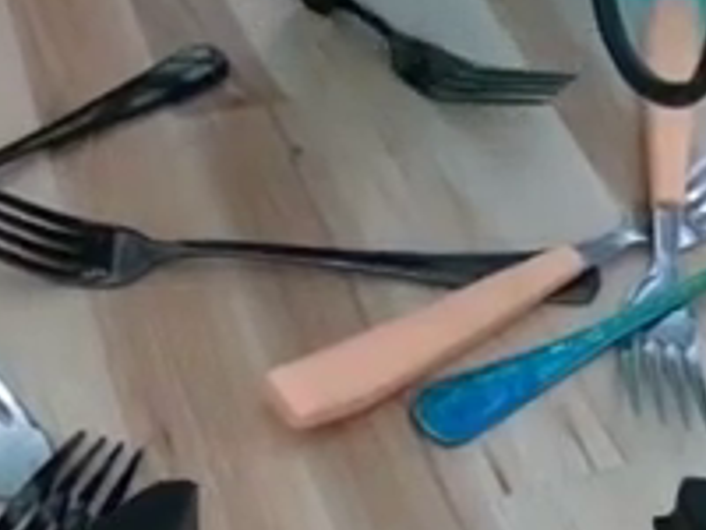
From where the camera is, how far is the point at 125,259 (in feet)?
1.13

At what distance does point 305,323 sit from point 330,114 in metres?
0.09

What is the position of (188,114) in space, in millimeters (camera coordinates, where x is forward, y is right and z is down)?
(395, -57, -51)

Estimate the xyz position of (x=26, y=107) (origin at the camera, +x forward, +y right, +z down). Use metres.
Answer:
(0.389, -0.111, -0.053)

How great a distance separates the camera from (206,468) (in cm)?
30.3

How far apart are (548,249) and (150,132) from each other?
0.14 meters

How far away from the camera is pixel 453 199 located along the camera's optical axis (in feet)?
1.25

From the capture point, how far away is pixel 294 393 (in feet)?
1.00

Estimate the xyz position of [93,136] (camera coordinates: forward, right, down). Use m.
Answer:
(0.383, -0.087, -0.043)

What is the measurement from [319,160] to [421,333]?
0.277 feet

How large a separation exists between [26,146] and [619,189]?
0.20 metres

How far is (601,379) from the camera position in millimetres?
338

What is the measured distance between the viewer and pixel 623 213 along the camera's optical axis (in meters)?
0.39

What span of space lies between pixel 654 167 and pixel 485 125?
0.196ft

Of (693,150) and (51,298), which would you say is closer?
(51,298)

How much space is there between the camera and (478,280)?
0.36 m

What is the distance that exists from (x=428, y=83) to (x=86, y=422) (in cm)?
18.2

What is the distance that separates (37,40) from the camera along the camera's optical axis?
41.2cm

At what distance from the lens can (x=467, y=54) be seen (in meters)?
0.43
